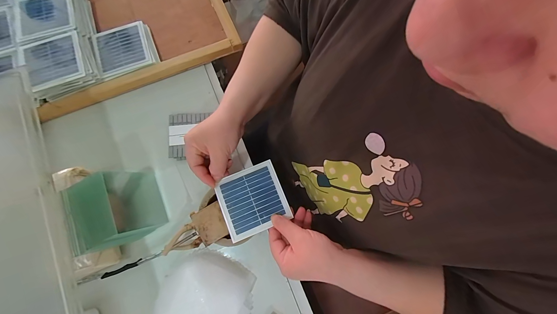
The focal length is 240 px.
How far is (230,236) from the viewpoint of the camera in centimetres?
34.7

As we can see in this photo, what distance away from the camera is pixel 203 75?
45.2 centimetres

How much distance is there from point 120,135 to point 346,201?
15.82 inches

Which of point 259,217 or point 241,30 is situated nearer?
point 259,217

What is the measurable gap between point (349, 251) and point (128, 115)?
0.436 meters

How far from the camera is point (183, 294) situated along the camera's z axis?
13.30 inches

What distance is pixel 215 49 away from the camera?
1.434 feet

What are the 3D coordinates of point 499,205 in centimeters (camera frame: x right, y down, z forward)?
(16.6, 3.6, 17.8)

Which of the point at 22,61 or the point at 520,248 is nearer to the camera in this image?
the point at 520,248

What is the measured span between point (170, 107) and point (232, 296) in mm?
331

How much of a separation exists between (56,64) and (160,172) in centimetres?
24.7

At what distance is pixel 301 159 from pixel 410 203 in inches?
6.37

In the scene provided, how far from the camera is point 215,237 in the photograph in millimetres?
346

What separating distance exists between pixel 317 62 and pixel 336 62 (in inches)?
1.52

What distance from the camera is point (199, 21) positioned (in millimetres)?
474

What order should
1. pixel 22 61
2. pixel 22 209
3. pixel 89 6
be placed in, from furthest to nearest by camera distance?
pixel 89 6 > pixel 22 61 > pixel 22 209

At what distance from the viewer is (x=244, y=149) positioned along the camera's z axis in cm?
41.7

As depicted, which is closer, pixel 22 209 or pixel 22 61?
pixel 22 209

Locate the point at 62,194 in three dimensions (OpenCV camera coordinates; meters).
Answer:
(-0.286, 0.050, 0.314)

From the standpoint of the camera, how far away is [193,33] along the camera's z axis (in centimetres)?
46.5

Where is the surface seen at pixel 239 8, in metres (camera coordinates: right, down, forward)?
(-0.167, -0.628, 1.000)

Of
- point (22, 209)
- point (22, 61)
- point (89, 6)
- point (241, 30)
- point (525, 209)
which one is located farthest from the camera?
point (241, 30)

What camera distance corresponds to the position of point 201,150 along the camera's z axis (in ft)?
1.081
